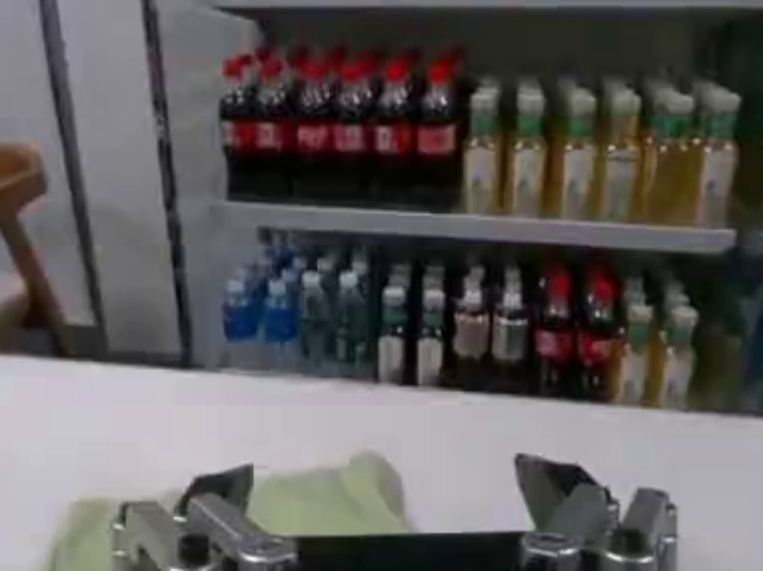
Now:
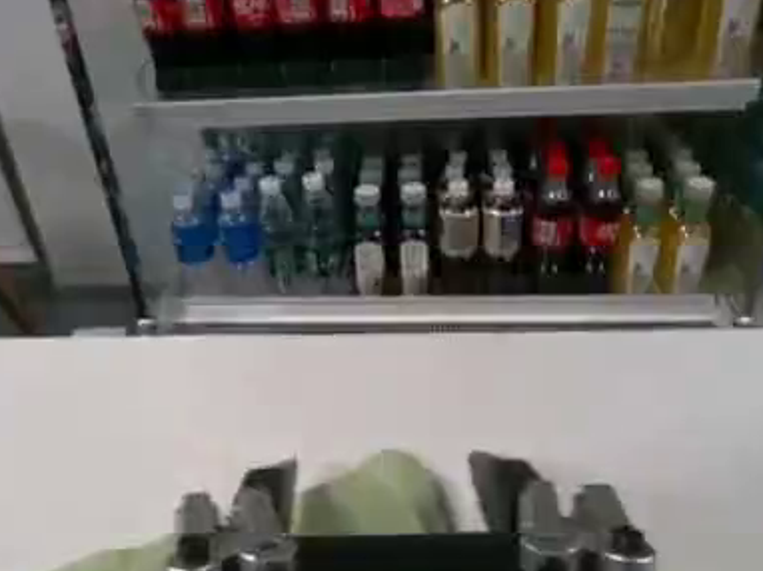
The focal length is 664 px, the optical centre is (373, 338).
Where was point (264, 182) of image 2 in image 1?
[307, 276]
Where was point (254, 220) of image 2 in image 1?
[294, 307]
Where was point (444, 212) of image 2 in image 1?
[459, 317]
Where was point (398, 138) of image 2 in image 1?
[425, 251]
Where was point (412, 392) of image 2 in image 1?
[384, 419]
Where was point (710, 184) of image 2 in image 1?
[694, 314]
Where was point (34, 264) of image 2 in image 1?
[94, 328]
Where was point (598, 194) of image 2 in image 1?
[594, 314]
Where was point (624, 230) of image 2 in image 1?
[616, 347]
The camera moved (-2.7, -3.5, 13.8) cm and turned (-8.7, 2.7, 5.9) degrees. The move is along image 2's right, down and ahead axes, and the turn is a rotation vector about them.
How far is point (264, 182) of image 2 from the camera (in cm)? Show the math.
Match in image 1: (307, 276)
Lens distortion: small
With the camera's turn undone = (307, 276) rotated by (8.7, -2.7, -5.9) degrees = (262, 181)
Parallax in x = 262 - 264 = -2 px, too small to triangulate
Estimated depth: about 104.4 cm
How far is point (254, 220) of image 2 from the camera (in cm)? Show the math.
Match in image 1: (294, 307)
Lens distortion: small
With the camera's turn undone = (294, 307) rotated by (8.7, -2.7, -5.9) degrees = (252, 214)
Parallax in y = 214 - 220 = -6 px, too small to triangulate
Estimated depth: about 108.8 cm
